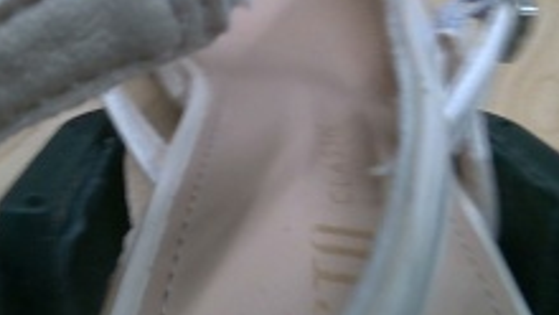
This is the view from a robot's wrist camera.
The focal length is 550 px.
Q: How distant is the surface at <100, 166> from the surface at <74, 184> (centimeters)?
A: 0.7
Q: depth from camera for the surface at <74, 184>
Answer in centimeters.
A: 7.2
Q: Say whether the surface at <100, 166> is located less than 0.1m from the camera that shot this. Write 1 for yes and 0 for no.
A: 1
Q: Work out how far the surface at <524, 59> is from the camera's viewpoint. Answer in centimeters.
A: 18.6
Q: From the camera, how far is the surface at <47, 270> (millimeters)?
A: 65
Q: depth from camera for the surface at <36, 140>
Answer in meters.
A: 0.118
